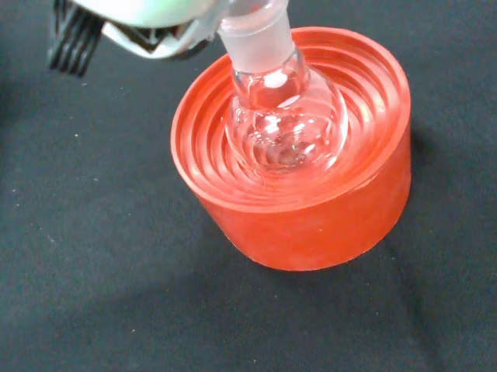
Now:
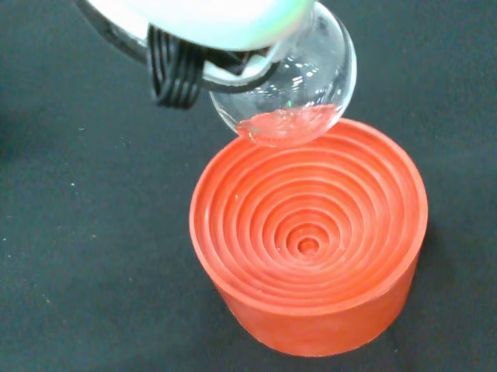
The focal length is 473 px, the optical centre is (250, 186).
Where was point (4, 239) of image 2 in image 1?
[13, 191]
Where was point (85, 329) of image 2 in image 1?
[87, 263]
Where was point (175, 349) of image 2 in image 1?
[172, 274]
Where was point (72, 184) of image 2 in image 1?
[76, 135]
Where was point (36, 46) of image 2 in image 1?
[42, 16]
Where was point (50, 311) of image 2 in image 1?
[55, 250]
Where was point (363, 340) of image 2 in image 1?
[356, 249]
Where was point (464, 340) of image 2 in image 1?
[465, 243]
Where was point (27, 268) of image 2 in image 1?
[34, 213]
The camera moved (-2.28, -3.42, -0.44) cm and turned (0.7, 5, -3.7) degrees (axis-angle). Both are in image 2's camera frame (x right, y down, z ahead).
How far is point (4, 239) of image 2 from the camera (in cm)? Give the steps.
In image 1: (13, 191)
Lens distortion: small
Corrected for the turn = (13, 191) rotated by (-0.7, -5, 3.7) degrees = (-41, 180)
Parallax in y = 180 - 239 = -59 px
Pixels from centre = 180 - 186 = -6 px
Depth = (focal length * move down - pixels from centre * move ahead) / parallax = (473 * (-3.42) - (-6) * (-0.44)) / (-59) = (-1617.66 - 2.64) / (-59) = -1620.3 / (-59) = 27.5 cm
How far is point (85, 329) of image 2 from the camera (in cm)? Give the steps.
In image 1: (87, 263)
Lens distortion: small
Corrected for the turn = (87, 263) rotated by (-0.7, -5, 3.7) degrees = (34, 259)
Parallax in y = 259 - 329 = -70 px
Pixels from centre = 259 - 186 = 73 px
Depth = (focal length * move down - pixels from centre * move ahead) / parallax = (473 * (-3.42) - 73 * (-0.44)) / (-70) = (-1617.66 - (-32.12)) / (-70) = -1585.54 / (-70) = 22.7 cm
